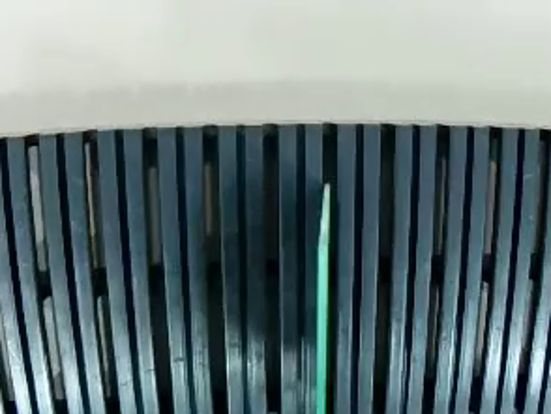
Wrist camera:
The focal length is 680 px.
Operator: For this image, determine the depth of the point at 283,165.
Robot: About 178 mm
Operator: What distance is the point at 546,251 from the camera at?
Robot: About 191 mm
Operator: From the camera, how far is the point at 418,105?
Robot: About 203 mm
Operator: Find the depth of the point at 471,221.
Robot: About 188 mm
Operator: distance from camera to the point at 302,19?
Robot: About 195 mm
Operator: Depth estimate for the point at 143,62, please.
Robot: About 192 mm
